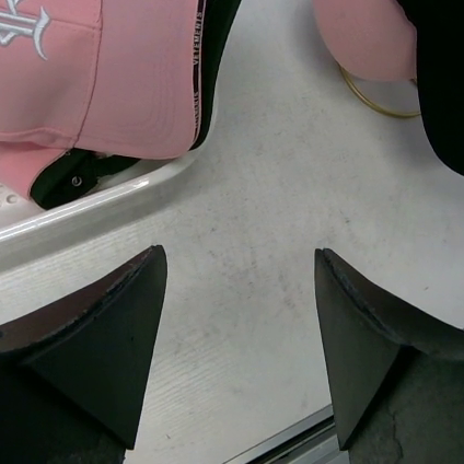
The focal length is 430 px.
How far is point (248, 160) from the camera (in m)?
0.412
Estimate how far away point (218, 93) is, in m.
0.413
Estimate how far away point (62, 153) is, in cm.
33.2
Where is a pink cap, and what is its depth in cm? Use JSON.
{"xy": [369, 34], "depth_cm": 35.7}
